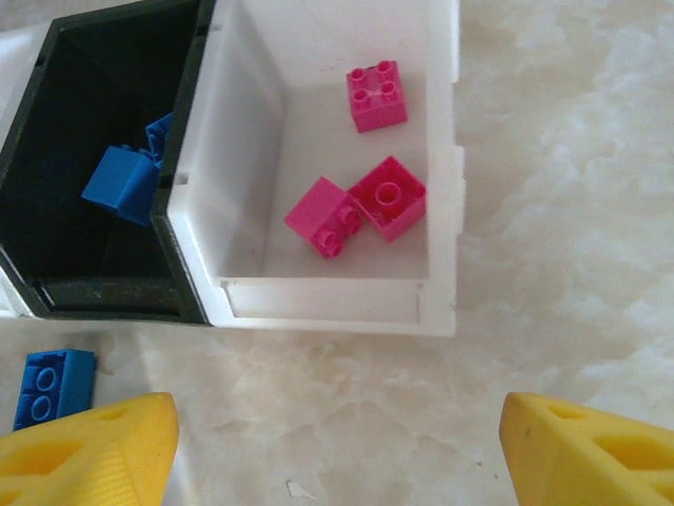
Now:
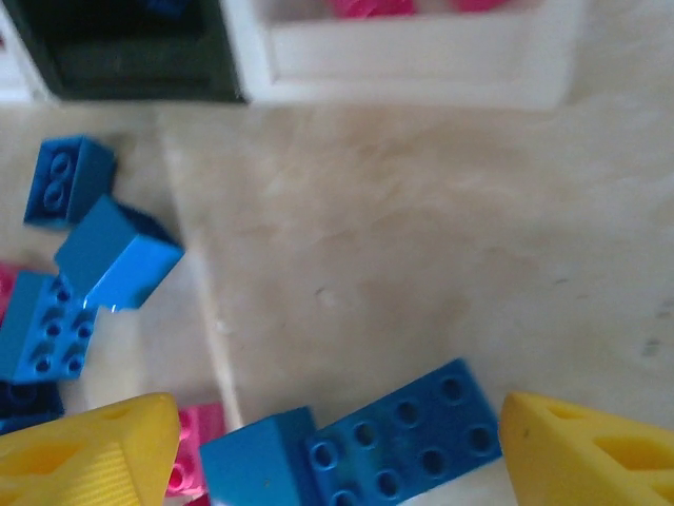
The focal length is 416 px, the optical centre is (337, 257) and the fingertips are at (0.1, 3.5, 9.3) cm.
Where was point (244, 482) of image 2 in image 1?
out of view
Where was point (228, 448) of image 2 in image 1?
out of view
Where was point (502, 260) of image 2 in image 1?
[432, 447]
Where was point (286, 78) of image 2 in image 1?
[244, 315]
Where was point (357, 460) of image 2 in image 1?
out of view
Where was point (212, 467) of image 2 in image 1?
out of view
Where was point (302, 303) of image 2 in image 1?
[274, 494]
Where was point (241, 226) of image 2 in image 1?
[215, 421]
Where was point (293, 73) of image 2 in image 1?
[249, 311]
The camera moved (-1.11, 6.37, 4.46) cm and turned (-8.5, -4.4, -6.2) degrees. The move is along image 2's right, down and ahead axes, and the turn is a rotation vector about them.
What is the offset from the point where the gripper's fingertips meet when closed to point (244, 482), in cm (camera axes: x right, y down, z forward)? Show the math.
In image 1: out of view, so can't triangulate
Estimated depth: about 13.5 cm
Right of the camera = (x - centre x) * depth / focal length = (244 - 337) * 13.5 / 416 = -3.0 cm
Down from the camera = (y - centre y) * depth / focal length = (482 - 257) * 13.5 / 416 = 7.3 cm
Offset = (right, down, depth) - fingertips = (-3.0, 7.3, 13.5) - (0.1, 3.5, 9.3) = (-3.1, 3.8, 4.2) cm
Would the fingertips close on that exact spot? no
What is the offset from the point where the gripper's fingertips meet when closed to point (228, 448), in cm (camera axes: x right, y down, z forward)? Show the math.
In image 1: out of view, so can't triangulate
Estimated depth: about 14.0 cm
Right of the camera = (x - centre x) * depth / focal length = (228 - 337) * 14.0 / 416 = -3.7 cm
Down from the camera = (y - centre y) * depth / focal length = (448 - 257) * 14.0 / 416 = 6.4 cm
Offset = (right, down, depth) - fingertips = (-3.7, 6.4, 14.0) - (0.1, 3.5, 9.3) = (-3.8, 2.9, 4.7) cm
Would the fingertips close on that exact spot? no
